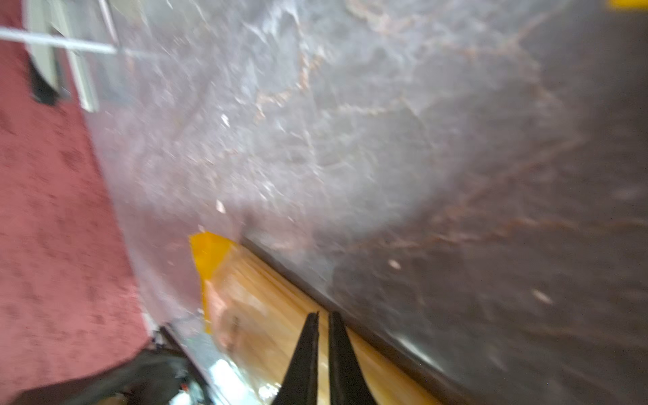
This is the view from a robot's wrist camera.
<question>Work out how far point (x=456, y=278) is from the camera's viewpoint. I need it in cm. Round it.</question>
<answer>7</answer>
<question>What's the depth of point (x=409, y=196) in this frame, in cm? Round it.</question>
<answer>7</answer>
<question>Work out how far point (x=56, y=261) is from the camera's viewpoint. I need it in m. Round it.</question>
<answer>0.48</answer>
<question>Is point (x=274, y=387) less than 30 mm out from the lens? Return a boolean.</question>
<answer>False</answer>
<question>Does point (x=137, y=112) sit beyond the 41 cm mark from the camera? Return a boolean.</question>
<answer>False</answer>
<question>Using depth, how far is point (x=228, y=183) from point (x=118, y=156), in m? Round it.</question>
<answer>0.30</answer>
